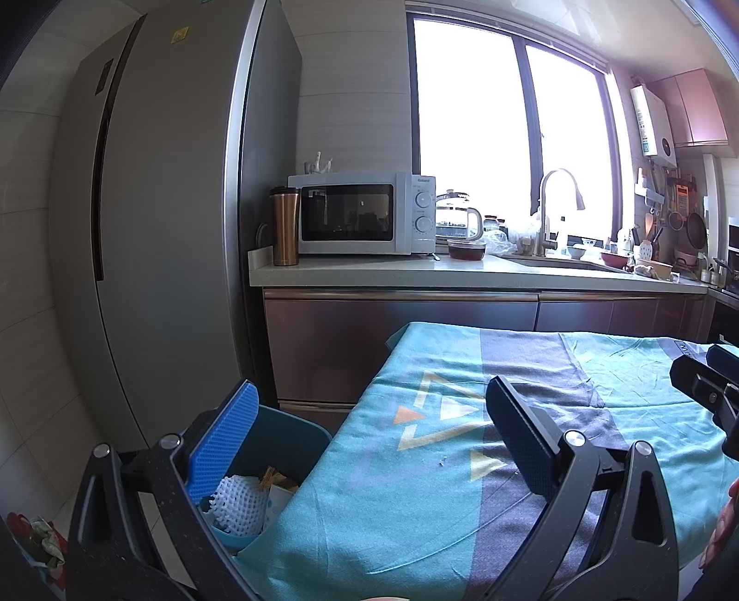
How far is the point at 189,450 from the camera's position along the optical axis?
0.199 feet

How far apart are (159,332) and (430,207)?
0.85 metres

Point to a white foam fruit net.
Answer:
[238,506]

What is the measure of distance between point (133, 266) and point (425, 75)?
1513 millimetres

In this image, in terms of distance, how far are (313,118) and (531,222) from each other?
106.7cm

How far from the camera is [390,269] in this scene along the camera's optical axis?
66.6 cm

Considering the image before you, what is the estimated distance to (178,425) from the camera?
26.25 inches

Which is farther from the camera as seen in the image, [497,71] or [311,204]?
[497,71]

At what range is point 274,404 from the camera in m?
0.78

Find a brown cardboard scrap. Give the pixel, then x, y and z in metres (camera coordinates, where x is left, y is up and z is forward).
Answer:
(273, 476), at (0.151, -0.272, 0.356)

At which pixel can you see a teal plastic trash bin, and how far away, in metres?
[296, 444], 0.334 metres

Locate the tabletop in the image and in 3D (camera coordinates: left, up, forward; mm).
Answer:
(462, 467), at (-77, -142, 201)

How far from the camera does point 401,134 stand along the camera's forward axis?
3.570 feet

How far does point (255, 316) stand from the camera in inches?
27.94

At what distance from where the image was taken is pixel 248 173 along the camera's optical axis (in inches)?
24.55

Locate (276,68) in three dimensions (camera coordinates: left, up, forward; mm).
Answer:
(316, 770, 673)

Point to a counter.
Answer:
[462,273]

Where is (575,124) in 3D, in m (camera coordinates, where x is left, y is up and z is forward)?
(-1.245, 1.069, 1.149)

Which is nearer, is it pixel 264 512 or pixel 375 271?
pixel 264 512

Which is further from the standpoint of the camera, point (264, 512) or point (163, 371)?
point (163, 371)

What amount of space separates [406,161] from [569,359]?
103.7 centimetres

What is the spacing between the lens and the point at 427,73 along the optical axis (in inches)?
43.74
